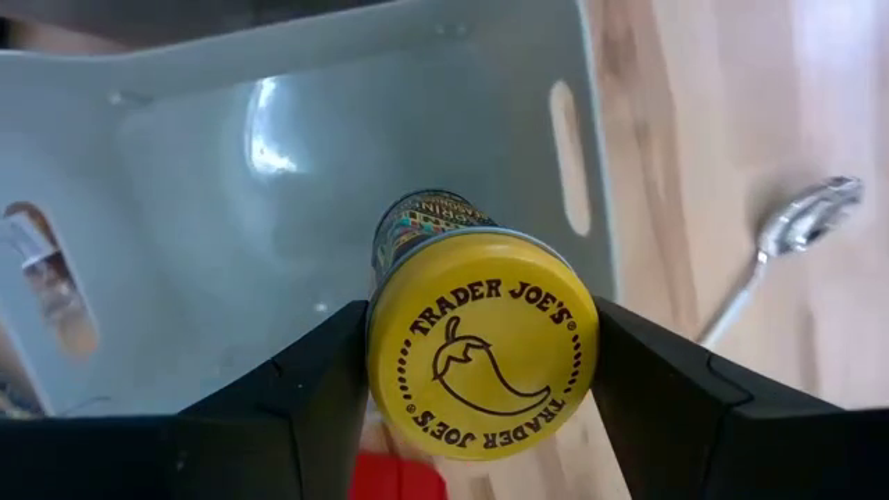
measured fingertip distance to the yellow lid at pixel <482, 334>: 2.1cm
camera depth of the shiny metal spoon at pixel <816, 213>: 25.7cm
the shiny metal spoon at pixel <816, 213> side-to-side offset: right: 20.5cm
